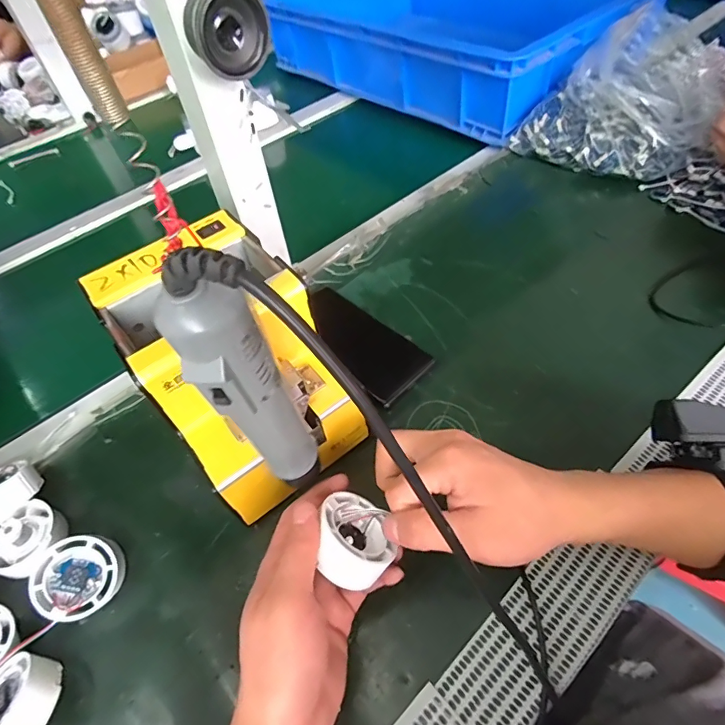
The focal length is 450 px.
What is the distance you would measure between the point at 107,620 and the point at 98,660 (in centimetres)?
2.5

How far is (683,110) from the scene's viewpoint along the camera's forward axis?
616 millimetres

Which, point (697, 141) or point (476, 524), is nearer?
point (476, 524)

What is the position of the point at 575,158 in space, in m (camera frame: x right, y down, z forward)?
(0.276, -0.265, 0.591)

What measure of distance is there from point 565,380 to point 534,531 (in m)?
0.202

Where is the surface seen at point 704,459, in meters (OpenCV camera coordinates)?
(0.215, 0.061, 0.285)

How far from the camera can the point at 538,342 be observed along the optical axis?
44.6cm

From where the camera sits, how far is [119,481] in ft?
1.307

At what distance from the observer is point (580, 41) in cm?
60.8

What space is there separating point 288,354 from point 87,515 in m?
0.228

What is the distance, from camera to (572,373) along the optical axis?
0.421m

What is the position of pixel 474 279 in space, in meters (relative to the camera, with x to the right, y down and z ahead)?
(0.125, -0.092, 0.506)

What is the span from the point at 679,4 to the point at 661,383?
1.022 metres

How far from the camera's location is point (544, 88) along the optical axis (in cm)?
63.0

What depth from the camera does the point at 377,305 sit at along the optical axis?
0.491 metres

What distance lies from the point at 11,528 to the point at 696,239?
723 millimetres

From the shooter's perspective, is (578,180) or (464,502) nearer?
(464,502)

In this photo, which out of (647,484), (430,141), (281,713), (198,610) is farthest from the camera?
(430,141)

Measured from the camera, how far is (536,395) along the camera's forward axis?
0.411 meters

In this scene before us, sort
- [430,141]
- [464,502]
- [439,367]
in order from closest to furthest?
1. [464,502]
2. [439,367]
3. [430,141]

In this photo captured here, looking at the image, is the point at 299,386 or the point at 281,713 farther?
the point at 299,386

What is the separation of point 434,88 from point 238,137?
0.432 m

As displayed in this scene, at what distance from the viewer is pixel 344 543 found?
264 millimetres
